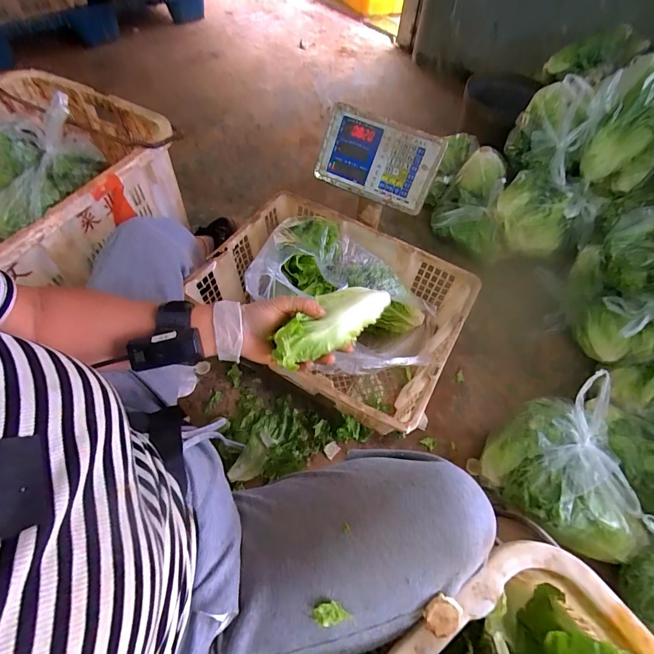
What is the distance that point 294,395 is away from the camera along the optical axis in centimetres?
81.2

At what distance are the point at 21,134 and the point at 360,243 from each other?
73.5 centimetres

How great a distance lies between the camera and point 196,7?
1605 mm

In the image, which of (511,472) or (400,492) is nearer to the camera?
(400,492)

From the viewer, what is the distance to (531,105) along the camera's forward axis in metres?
0.95

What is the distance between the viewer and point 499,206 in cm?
96.9

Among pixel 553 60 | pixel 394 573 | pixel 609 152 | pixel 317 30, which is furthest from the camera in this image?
pixel 317 30

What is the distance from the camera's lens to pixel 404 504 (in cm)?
34.0

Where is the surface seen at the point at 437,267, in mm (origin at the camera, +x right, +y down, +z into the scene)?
(223, -120, 712)

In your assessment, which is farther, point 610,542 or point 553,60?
point 553,60

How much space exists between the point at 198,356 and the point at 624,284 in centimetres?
87.0

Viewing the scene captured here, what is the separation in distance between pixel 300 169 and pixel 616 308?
999mm

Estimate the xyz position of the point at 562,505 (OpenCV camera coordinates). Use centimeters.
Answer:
(39.3, 29.7, 59.0)

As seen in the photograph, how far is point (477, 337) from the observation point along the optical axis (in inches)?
36.56

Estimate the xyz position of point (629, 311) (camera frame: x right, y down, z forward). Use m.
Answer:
(0.657, -0.035, 0.770)

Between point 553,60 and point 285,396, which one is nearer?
point 285,396

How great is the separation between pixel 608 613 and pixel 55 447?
483 millimetres

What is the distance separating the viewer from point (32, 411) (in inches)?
7.91

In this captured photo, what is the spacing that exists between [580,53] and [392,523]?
131.9cm

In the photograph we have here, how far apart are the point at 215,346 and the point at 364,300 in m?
0.19

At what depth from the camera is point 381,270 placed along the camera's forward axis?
71.7 cm

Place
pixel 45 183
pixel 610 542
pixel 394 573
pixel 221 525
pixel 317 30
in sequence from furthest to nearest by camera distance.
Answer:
1. pixel 317 30
2. pixel 45 183
3. pixel 610 542
4. pixel 221 525
5. pixel 394 573

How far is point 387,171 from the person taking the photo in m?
0.71
